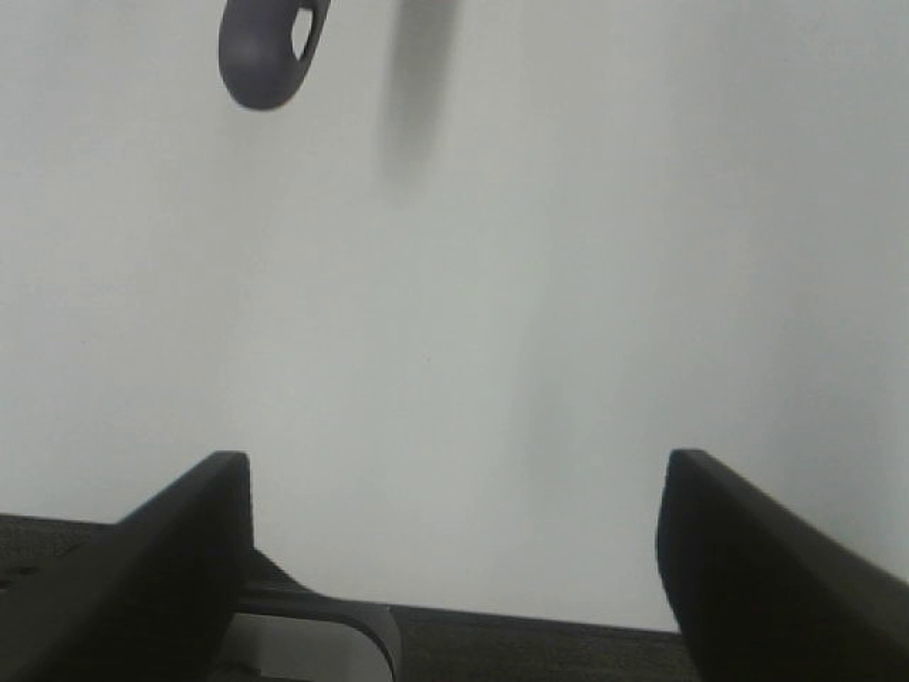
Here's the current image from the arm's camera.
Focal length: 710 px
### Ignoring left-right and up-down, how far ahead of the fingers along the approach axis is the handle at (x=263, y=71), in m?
~0.144 meters

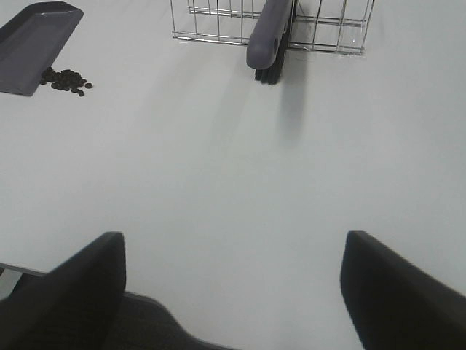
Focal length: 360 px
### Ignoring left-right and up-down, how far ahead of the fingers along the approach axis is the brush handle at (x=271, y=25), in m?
~0.292 meters

